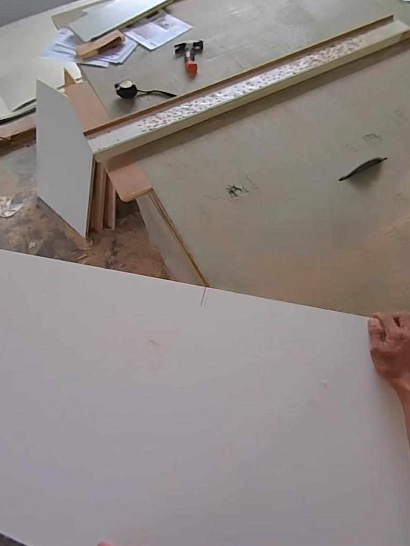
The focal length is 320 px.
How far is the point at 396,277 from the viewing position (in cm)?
70.1

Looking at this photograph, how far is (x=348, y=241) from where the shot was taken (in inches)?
30.03

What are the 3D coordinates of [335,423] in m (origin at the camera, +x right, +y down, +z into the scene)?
(0.243, 0.280, 0.595)

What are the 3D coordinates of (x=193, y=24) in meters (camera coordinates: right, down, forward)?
(-0.041, -0.934, 1.173)

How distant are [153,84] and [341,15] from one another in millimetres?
747

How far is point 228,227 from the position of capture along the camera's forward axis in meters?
0.79

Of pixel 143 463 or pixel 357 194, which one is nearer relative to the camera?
pixel 143 463

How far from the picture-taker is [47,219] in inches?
70.88

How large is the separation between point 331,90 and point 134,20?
797mm

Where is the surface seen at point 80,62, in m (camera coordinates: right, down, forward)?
(-0.441, -0.751, 1.108)

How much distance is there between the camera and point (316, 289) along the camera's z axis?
0.72 meters

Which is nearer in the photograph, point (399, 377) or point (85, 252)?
point (399, 377)

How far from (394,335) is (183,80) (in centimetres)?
97.2

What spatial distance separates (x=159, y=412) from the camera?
2.137ft

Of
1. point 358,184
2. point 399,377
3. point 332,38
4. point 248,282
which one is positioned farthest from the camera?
point 332,38

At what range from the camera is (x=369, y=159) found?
85.8cm

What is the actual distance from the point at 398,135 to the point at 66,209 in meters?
1.59

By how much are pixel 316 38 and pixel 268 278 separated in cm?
95.2

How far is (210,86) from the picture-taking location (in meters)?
1.00

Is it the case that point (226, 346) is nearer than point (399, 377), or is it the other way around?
point (399, 377)

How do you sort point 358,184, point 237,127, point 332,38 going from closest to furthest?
point 358,184
point 237,127
point 332,38

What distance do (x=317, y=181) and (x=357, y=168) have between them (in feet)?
0.35

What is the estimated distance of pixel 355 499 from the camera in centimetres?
54.4
